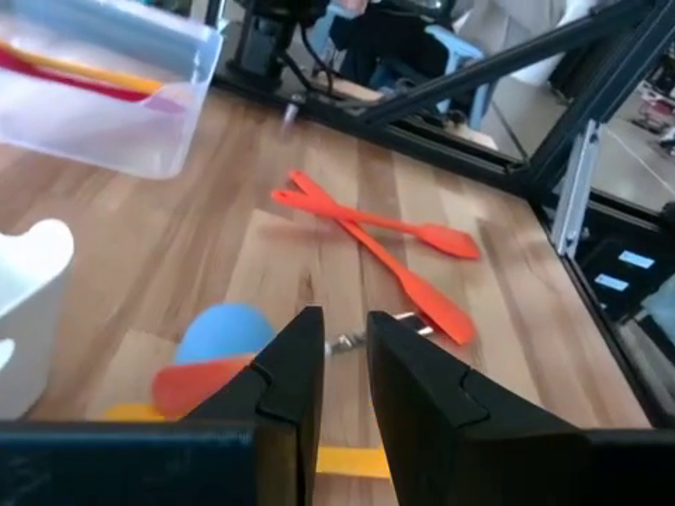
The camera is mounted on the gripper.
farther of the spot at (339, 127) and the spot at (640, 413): The spot at (339, 127).
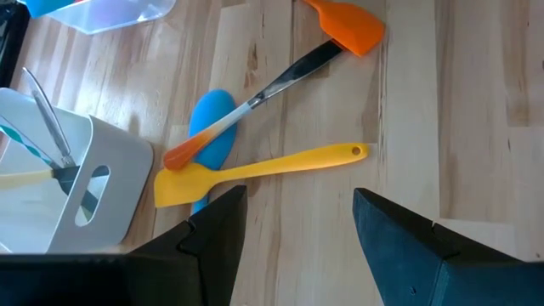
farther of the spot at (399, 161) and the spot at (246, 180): The spot at (246, 180).
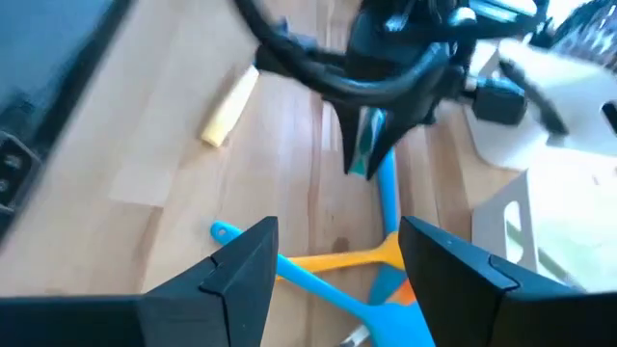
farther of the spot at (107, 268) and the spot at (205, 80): The spot at (205, 80).
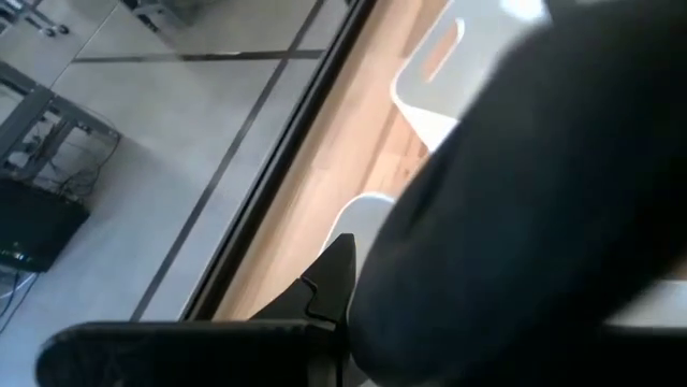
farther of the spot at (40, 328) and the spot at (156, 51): The spot at (156, 51).
